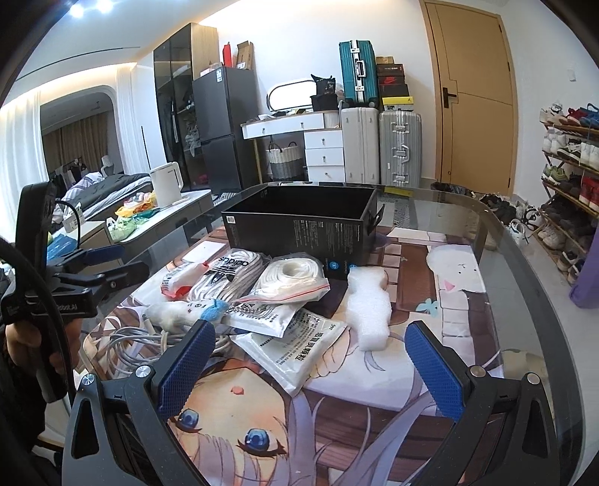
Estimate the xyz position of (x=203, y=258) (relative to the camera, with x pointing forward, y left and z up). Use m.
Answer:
(0.334, 0.149, -0.023)

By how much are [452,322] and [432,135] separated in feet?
7.540

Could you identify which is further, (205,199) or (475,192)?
(475,192)

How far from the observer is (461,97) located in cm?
146.0

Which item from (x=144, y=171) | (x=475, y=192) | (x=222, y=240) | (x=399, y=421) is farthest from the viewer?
(x=144, y=171)

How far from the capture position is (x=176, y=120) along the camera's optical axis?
234.0 centimetres

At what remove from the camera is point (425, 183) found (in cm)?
198.7

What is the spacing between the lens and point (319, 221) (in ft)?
0.754

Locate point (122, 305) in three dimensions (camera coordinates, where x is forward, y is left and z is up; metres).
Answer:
(0.245, 0.253, -0.083)

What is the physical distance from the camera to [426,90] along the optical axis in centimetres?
159.4

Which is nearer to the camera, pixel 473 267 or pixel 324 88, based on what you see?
pixel 473 267

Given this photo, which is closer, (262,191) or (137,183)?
(262,191)

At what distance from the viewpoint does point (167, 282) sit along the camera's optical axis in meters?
0.239

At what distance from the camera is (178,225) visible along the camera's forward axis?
3.258ft

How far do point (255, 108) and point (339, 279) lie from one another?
2.600m

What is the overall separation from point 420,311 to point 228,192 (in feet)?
8.363

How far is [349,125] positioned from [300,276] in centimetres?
182.1

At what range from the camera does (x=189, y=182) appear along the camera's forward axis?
2.791m

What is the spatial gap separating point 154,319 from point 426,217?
45.0cm

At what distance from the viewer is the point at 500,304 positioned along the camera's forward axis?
0.174 meters

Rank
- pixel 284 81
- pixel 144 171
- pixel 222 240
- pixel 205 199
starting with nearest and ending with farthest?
pixel 222 240
pixel 205 199
pixel 284 81
pixel 144 171

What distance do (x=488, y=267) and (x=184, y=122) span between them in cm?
314.3

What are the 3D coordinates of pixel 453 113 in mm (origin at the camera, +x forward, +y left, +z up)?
(1589, -1449, 1286)
